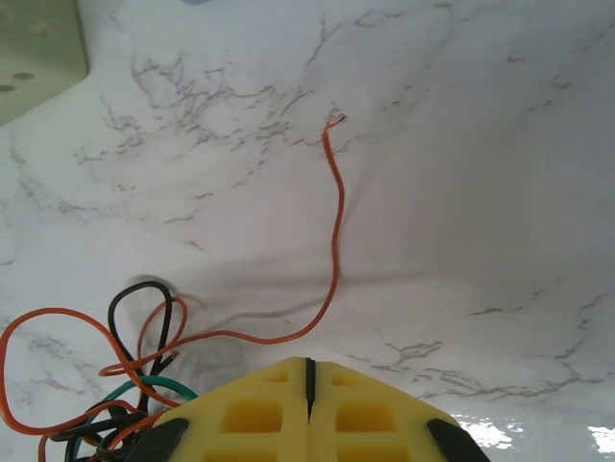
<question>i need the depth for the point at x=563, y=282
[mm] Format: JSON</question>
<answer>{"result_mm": 107}</answer>
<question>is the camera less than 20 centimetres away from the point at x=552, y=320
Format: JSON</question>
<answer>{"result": true}</answer>
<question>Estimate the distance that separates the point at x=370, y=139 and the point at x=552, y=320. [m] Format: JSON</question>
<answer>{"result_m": 0.078}</answer>
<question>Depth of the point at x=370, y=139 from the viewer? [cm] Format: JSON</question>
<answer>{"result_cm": 12.7}</answer>
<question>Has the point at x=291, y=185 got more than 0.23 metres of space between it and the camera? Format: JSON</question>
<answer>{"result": false}</answer>
